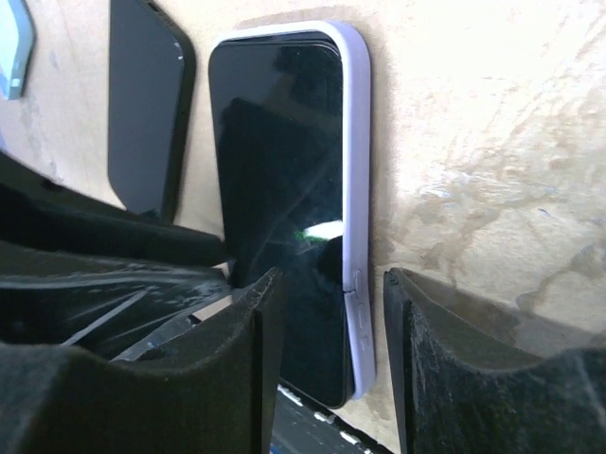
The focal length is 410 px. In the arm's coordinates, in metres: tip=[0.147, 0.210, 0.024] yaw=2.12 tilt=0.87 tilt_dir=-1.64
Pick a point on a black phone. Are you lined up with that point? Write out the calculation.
Black phone: pixel (151, 51)
Spot straight below the gripper: (338, 273)
Gap right in the image ≈ -0.129 m
Gap up in the image ≈ 0.073 m
Image right, in the arm's axes = (cos(yaw), sin(yaw)) = (cos(2.12), sin(2.12)) = (-0.522, 0.853)
Image up, in the arm's axes = (-sin(yaw), cos(yaw)) = (-0.853, -0.522)
Move = gap right × image right + gap up × image up = -0.129 × (-0.522, 0.853) + 0.073 × (-0.853, -0.522) = (0.005, -0.148) m
New position = tip + move = (0.147, 0.210) + (0.005, -0.148) = (0.152, 0.062) m
Length of the move = √(0.005² + (-0.148)²) = 0.148 m
Lined up (within 0.02 m)? 0.148 ≥ 0.02, so no
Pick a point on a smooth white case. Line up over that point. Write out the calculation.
Smooth white case: pixel (349, 42)
Spot straight below the gripper: (338, 273)
Gap right in the image ≈ 0.001 m
Gap up in the image ≈ 0.077 m
Image right, in the arm's axes = (cos(yaw), sin(yaw)) = (cos(2.12), sin(2.12)) = (-0.522, 0.853)
Image up, in the arm's axes = (-sin(yaw), cos(yaw)) = (-0.853, -0.522)
Move = gap right × image right + gap up × image up = 0.001 × (-0.522, 0.853) + 0.077 × (-0.853, -0.522) = (-0.066, -0.039) m
New position = tip + move = (0.147, 0.210) + (-0.066, -0.039) = (0.081, 0.171) m
Length of the move = √((-0.066)² + (-0.039)²) = 0.077 m
Already lined up (within 0.02 m)? 0.077 ≥ 0.02, so no
